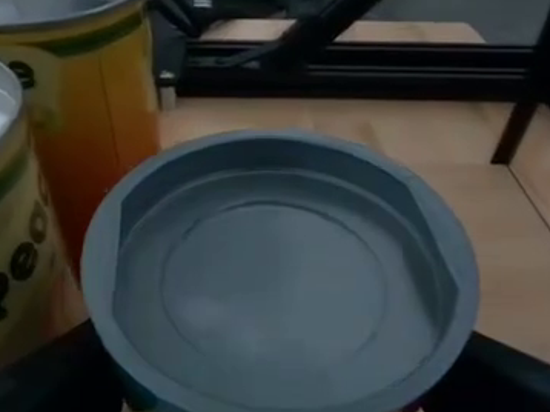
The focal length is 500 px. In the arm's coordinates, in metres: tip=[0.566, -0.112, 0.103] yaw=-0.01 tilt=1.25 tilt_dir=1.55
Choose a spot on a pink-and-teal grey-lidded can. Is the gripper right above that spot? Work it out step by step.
Pink-and-teal grey-lidded can: pixel (280, 303)
Where the gripper would land: (279, 339)
Error right in the image ~ -0.002 m
Error up in the image ~ -0.013 m (measured parallel to the ground, though from here the point appears above the landing spot)
Image right, in the arm's axes = (cos(yaw), sin(yaw)) = (cos(-0.01), sin(-0.01)) = (1.000, -0.010)
Image up, in the arm's axes = (-sin(yaw), cos(yaw)) = (0.010, 1.000)
Move = error right * image right + error up * image up = -0.002 * (1.000, -0.010) + (-0.013) * (0.010, 1.000) = (-0.002, -0.013) m
Target = tip + move = (0.566, -0.112) + (-0.002, -0.013) = (0.564, -0.125) m
Length of the move = sqrt((-0.002)**2 + (-0.013)**2) = 0.013 m
Lined up (within 0.02 m)? 0.013 < 0.02, so yes
